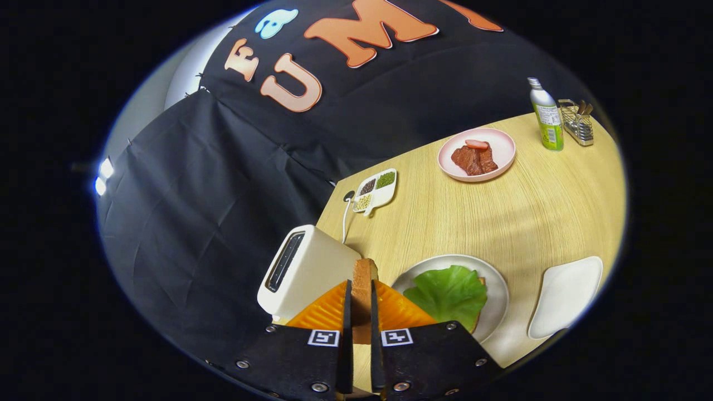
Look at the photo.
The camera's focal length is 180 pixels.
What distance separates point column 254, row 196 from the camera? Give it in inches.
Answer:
35.8 in
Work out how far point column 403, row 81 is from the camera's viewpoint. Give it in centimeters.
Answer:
46.6 cm
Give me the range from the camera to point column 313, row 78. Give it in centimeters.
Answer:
54.4 cm
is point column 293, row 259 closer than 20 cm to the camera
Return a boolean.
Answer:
false
